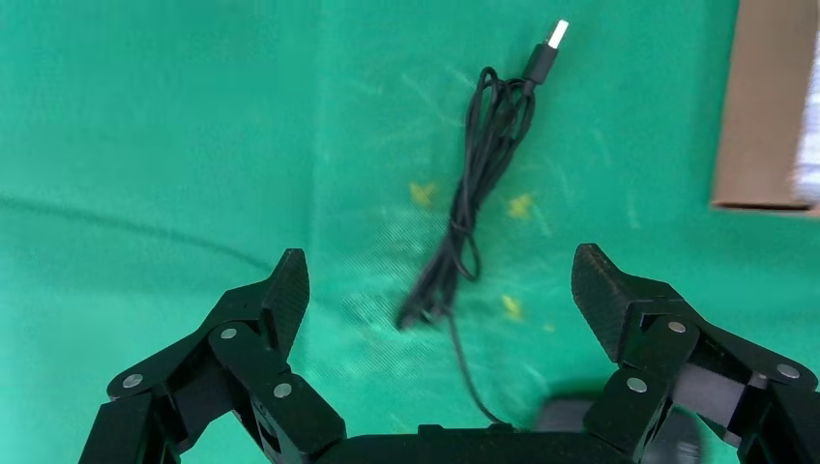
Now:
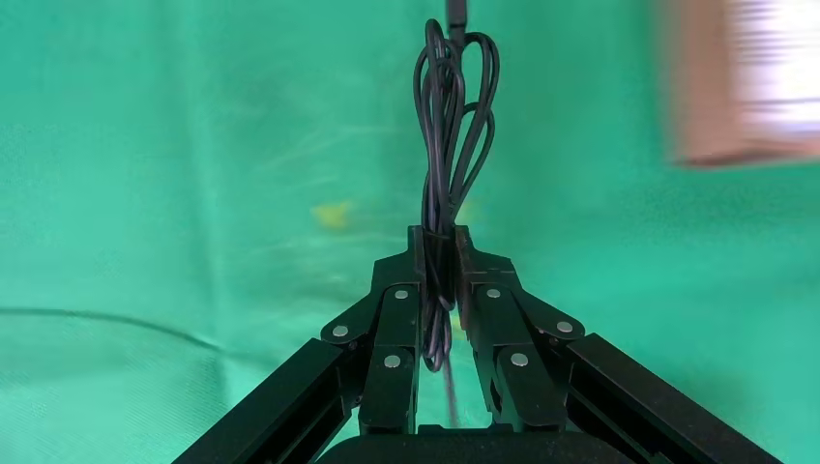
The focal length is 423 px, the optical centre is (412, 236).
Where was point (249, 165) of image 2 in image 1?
[361, 136]
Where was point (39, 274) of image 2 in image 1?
[165, 196]
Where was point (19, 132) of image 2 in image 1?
[172, 70]
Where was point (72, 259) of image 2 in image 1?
[194, 189]
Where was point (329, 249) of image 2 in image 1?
[414, 222]
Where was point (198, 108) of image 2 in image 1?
[327, 77]
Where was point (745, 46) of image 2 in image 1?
[799, 113]
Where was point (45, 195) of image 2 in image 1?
[183, 129]
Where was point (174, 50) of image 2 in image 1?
[316, 22]
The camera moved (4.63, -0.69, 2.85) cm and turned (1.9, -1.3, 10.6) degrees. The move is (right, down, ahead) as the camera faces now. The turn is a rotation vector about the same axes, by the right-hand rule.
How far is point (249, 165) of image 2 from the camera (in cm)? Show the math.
Same point in image 1: (361, 136)
Lens distortion: small
Without the rotation = (361, 136) rotated by (-1.9, 1.3, -10.6) degrees = (355, 161)
Disparity in x = 355 - 249 = 106 px
Pixels from centre = 355 - 412 = -57 px
Depth = (focal length * move right - pixels from centre * move ahead) / disparity = (423 * 4.63 - (-57) * 2.85) / 106 = (1958.49 - (-162.45)) / 106 = 2120.94 / 106 = 20.0 cm
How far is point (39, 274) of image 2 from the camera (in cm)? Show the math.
Same point in image 1: (165, 196)
Lens distortion: small
Without the rotation = (165, 196) rotated by (-1.9, 1.3, -10.6) degrees = (176, 255)
Disparity in x = 176 - 39 = 137 px
Pixels from centre = 176 - 412 = -236 px
Depth = (focal length * move right - pixels from centre * move ahead) / disparity = (423 * 4.63 - (-236) * 2.85) / 137 = (1958.49 - (-672.6)) / 137 = 2631.09 / 137 = 19.2 cm
